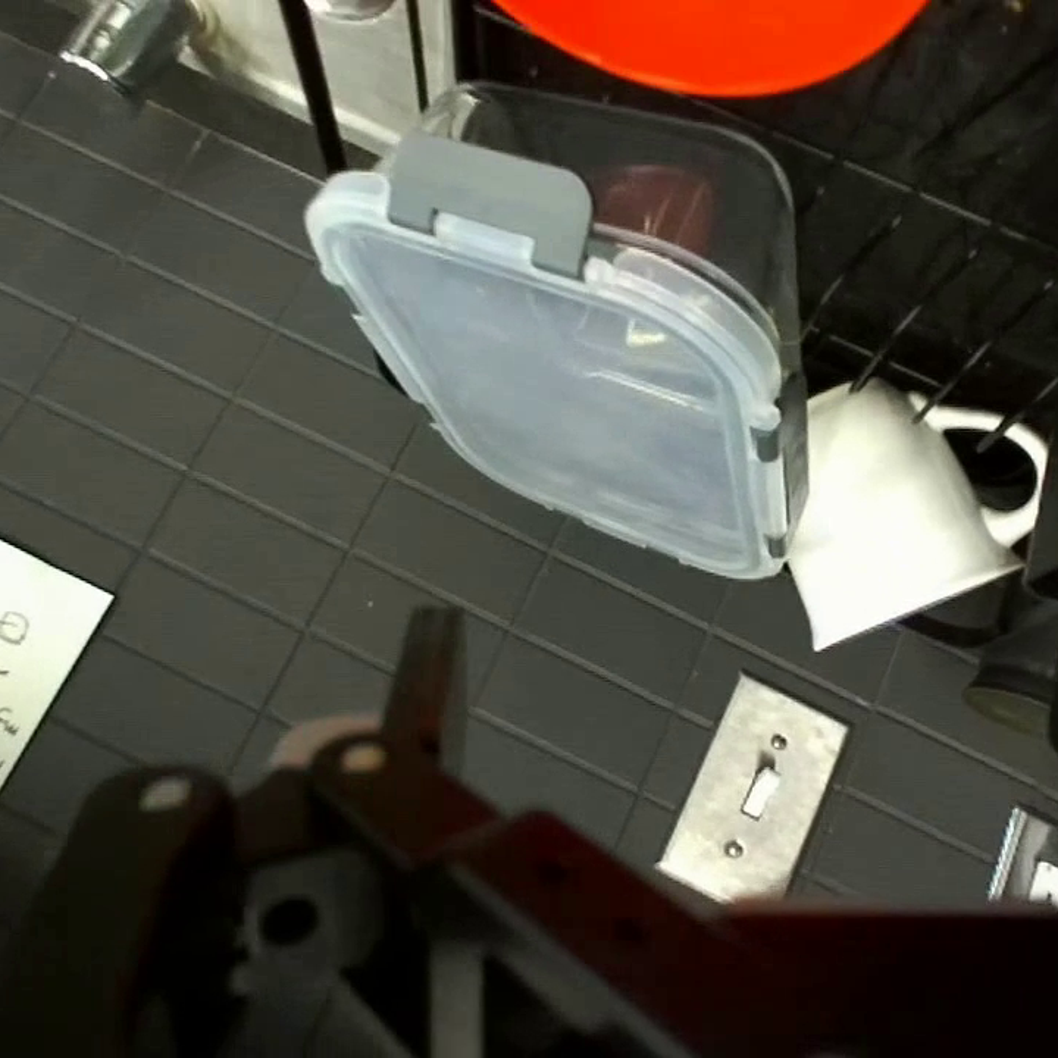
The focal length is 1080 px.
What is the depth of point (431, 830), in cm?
9.8
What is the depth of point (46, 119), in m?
0.63
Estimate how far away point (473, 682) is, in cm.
56.8
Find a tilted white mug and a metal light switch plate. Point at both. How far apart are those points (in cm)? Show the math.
Tilted white mug: at (888, 507), depth ≈ 43.5 cm
Metal light switch plate: at (757, 794), depth ≈ 56.6 cm
Gap in the image plane ≈ 15.1 cm
Depth gap = 56.6 − 43.5 = 13.1 cm
Distance = √(gap in the image plane² + depth gap²) = √(15.1² + 13.1²) = 20.0 cm
